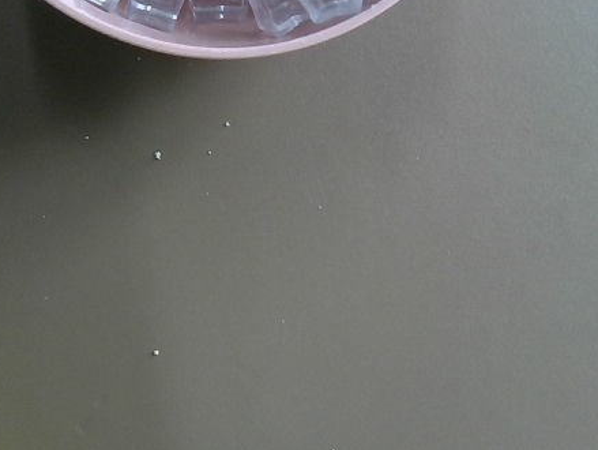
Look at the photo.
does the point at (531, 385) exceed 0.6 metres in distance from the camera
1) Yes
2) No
2)

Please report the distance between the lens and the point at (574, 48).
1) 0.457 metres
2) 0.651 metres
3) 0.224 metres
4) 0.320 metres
4)

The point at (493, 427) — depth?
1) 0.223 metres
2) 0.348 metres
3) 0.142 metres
2)

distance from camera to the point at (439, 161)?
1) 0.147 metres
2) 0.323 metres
2)

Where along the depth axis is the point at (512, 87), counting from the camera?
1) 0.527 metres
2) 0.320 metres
2)

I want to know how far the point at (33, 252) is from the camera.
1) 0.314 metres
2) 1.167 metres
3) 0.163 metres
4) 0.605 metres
1)

